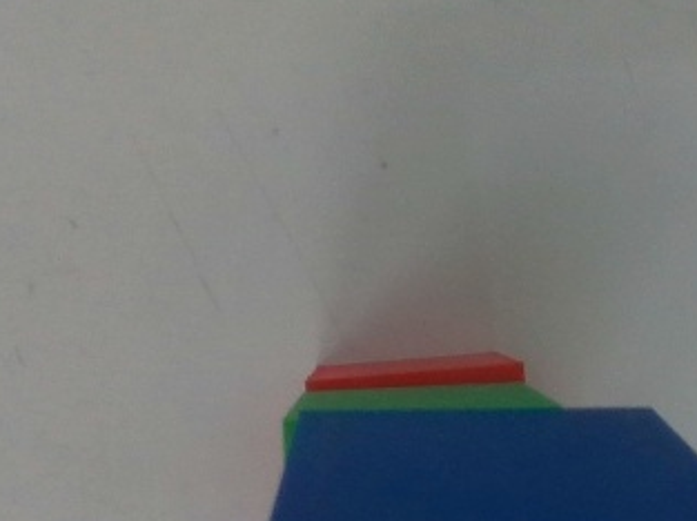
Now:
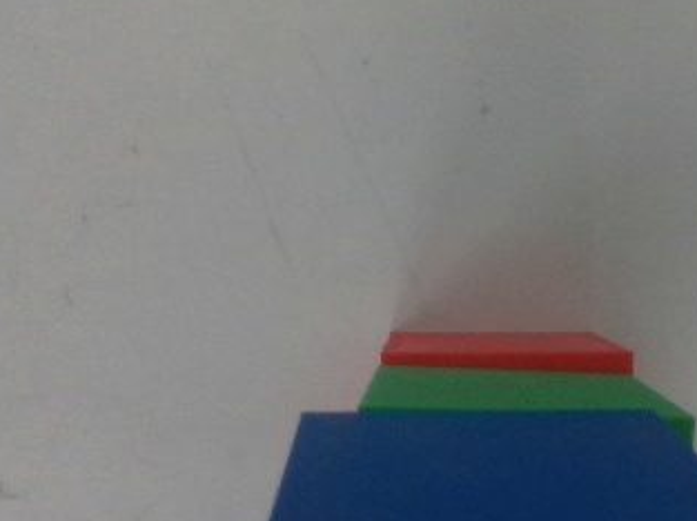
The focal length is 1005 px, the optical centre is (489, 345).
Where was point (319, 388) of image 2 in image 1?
[252, 423]
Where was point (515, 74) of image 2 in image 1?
[407, 132]
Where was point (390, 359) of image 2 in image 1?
[318, 386]
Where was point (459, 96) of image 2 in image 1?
[360, 154]
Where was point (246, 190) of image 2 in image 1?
[175, 250]
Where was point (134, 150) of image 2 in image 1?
[72, 222]
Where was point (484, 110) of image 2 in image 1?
[382, 164]
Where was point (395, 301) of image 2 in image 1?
[317, 338]
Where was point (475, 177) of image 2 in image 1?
[379, 223]
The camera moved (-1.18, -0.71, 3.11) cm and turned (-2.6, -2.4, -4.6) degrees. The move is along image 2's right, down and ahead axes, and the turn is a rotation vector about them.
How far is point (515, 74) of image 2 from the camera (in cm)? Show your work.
In image 1: (407, 132)
Lens distortion: small
Without the rotation = (407, 132) rotated by (2.6, 2.4, 4.6) degrees = (468, 80)
Shift in x = 468 - 515 = -47 px
Pixels from centre = 468 - 489 = -21 px
Depth = (focal length * move right - pixels from centre * move ahead) / shift = (1005 * (-1.18) - (-21) * 3.11) / (-47) = (-1185.9 - (-65.31)) / (-47) = -1120.59 / (-47) = 23.8 cm
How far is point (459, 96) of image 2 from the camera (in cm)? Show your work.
In image 1: (360, 154)
Lens distortion: small
Without the rotation = (360, 154) rotated by (2.6, 2.4, 4.6) degrees = (419, 99)
Shift in x = 419 - 459 = -40 px
Pixels from centre = 419 - 489 = -70 px
Depth = (focal length * move right - pixels from centre * move ahead) / shift = (1005 * (-1.18) - (-70) * 3.11) / (-40) = (-1185.9 - (-217.7)) / (-40) = -968.2 / (-40) = 24.2 cm
